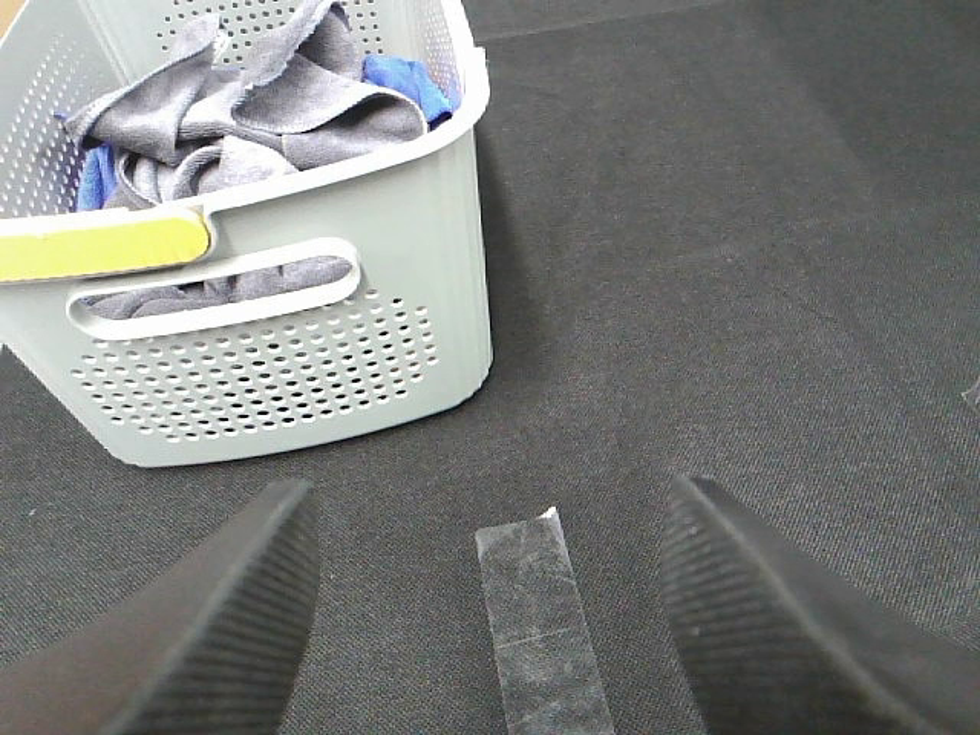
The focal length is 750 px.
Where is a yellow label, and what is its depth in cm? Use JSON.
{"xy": [100, 245], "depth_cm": 28.8}
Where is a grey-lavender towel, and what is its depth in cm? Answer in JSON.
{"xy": [251, 115], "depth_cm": 46.0}
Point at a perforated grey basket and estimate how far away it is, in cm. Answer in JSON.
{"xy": [385, 291], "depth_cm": 34.9}
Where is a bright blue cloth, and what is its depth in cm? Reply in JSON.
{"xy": [406, 78], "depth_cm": 52.4}
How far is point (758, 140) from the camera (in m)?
0.580
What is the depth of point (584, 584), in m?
0.365
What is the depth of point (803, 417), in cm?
41.5
